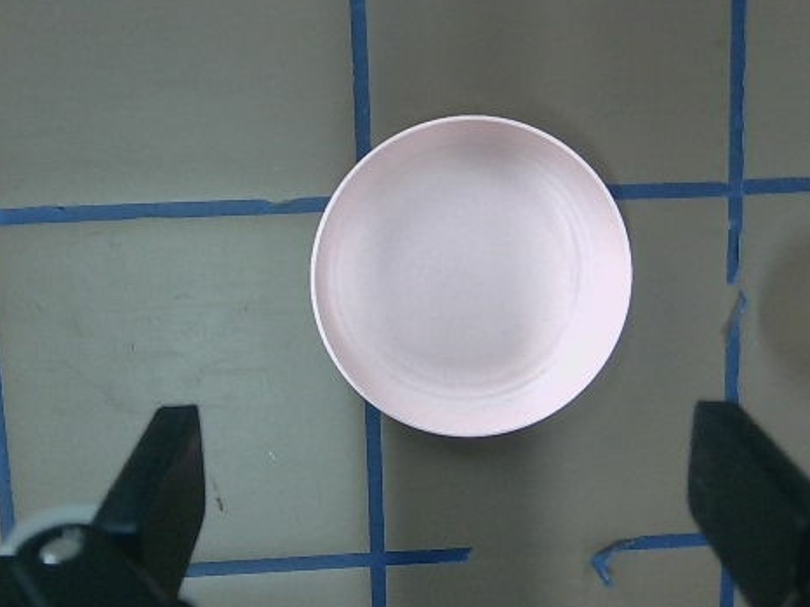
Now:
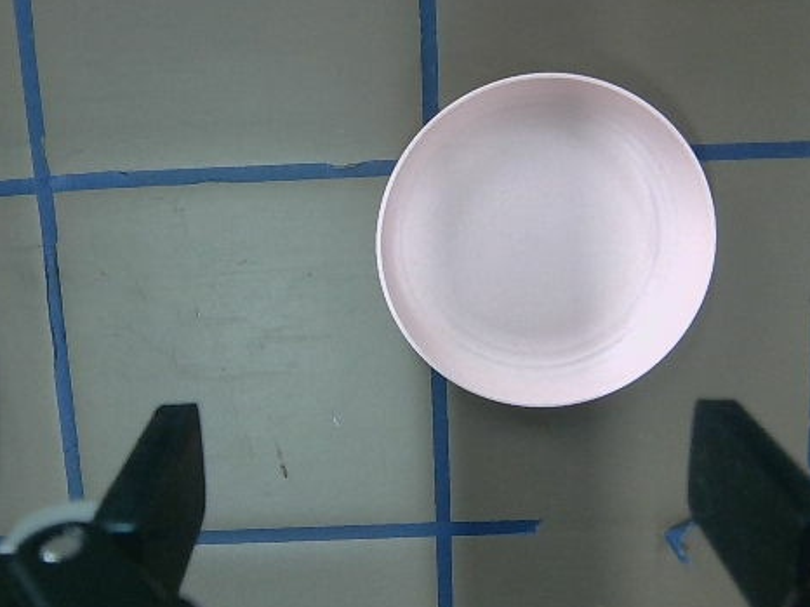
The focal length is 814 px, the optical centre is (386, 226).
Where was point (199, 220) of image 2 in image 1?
[135, 254]
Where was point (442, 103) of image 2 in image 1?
[373, 143]
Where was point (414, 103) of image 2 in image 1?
[347, 143]
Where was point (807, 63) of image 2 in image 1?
[713, 109]
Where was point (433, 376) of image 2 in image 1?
[367, 408]
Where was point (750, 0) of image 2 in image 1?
[660, 51]
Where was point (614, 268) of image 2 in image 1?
[538, 301]
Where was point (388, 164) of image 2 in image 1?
[322, 201]
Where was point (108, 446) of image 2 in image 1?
[41, 480]
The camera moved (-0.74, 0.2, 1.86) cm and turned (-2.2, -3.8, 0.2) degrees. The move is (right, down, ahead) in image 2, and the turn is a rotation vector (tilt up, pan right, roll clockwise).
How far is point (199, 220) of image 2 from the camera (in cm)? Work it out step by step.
Match in image 1: (135, 254)
Lens distortion: small
Without the rotation = (135, 254) rotated by (2.2, 3.8, -0.2) degrees = (193, 223)
Disparity in x = 193 - 199 = -6 px, too small to triangulate
Depth by eye ~ 50.3 cm
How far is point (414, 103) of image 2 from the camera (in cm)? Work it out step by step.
Match in image 1: (347, 143)
Lens distortion: small
Without the rotation = (347, 143) rotated by (2.2, 3.8, -0.2) degrees = (401, 111)
Disparity in x = 401 - 414 = -13 px
Pixels from centre = 401 - 386 = 15 px
Depth = (focal length * move right - pixels from centre * move ahead) / disparity = (814 * (-0.74) - 15 * 1.86) / (-13) = (-602.36 - 27.9) / (-13) = -630.26 / (-13) = 48.5 cm
